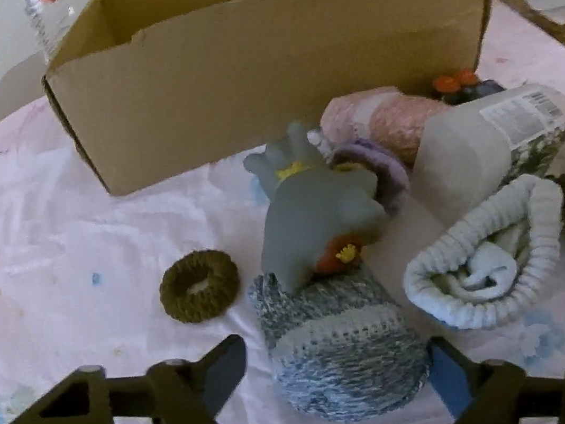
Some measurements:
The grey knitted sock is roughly 5 cm across.
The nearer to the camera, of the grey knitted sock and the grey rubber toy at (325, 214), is the grey knitted sock.
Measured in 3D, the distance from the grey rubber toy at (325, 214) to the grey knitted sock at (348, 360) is 6 cm.
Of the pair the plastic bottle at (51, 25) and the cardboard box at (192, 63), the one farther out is the plastic bottle.
